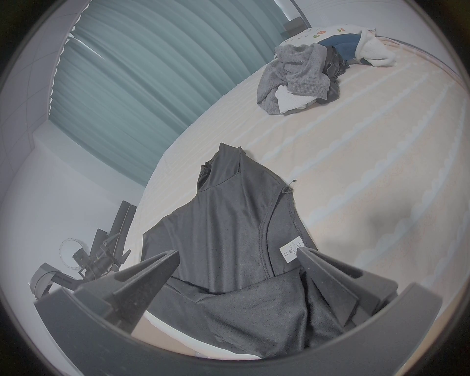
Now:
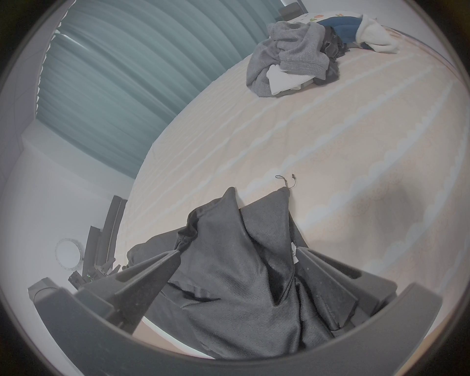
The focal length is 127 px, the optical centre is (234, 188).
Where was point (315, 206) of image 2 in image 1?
[317, 207]
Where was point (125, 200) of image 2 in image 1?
[134, 206]
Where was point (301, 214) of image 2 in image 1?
[306, 214]
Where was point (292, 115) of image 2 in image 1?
[298, 132]
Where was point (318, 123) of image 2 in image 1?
[320, 139]
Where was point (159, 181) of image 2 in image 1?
[174, 188]
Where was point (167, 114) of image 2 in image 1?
[178, 125]
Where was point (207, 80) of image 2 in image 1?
[217, 93]
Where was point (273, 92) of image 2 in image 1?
[281, 111]
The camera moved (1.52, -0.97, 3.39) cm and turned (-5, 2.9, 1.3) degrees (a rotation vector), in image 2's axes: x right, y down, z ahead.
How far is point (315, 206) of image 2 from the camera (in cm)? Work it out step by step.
Match in image 1: (317, 207)
Lens distortion: too large to triangulate
Depth ≈ 12.3 cm
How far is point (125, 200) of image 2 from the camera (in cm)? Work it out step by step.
Match in image 1: (134, 206)
Lens distortion: too large to triangulate
Depth ≈ 183.5 cm
